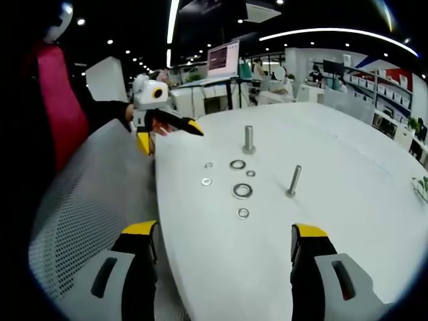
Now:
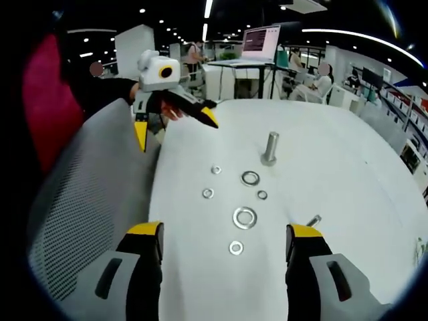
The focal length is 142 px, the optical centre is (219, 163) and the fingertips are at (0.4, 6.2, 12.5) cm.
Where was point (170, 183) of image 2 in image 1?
[171, 182]
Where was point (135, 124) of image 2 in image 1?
[138, 135]
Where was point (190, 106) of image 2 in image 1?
[179, 121]
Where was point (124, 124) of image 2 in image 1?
[123, 140]
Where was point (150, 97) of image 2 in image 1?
[145, 115]
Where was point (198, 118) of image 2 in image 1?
[186, 129]
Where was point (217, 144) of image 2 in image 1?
[204, 147]
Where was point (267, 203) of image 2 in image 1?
[257, 178]
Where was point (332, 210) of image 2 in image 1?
[315, 175]
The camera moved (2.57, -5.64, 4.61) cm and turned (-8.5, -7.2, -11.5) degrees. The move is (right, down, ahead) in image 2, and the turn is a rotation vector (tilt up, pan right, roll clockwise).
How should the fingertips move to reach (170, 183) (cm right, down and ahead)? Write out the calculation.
Match in image 1: (171, 182)
Lens distortion: small
Without the rotation = (171, 182) rotated by (8.5, 7.2, 11.5) degrees = (190, 153)
Parallax in y = 153 − 183 = -30 px
Pixels from centre = 153 − 163 = -10 px
Depth = (focal length × move down − pixels from centre × move ahead) / parallax = (142 × (-5.64) − (-10) × 4.61) / (-30) = (-800.88 − (-46.1)) / (-30) = -754.78 / (-30) = 25.2 cm
Right of the camera ≈ -9.1 cm
Down from the camera ≈ 3.7 cm
Offset = (right, down, depth) − fingertips = (-9.1, 3.7, 25.2) − (0.4, 6.2, 12.5) = (-9.5, -2.5, 12.7) cm
If I closed now, would that point be between the fingertips? no
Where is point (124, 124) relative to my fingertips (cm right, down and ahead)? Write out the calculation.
Match in image 1: (123, 140)
Lens distortion: large, but it mostly cancels out here
Without the rotation = (123, 140) rotated by (8.5, 7.2, 11.5) degrees = (152, 104)
Parallax in x = 152 − 124 = 28 px
Pixels from centre = 152 − 219 = -67 px
Depth = (focal length × move right − pixels from centre × move ahead) / parallax = (142 × 2.57 − (-67) × 4.61) / 28 = (364.94 − (-308.87)) / 28 = 673.81 / 28 = 24.1 cm
Right of the camera ≈ -19.7 cm
Down from the camera ≈ -8.1 cm
Offset = (right, down, depth) − fingertips = (-19.7, -8.1, 24.1) − (0.4, 6.2, 12.5) = (-20.1, -14.3, 11.6) cm
If I closed now, would that point be between the fingertips? no
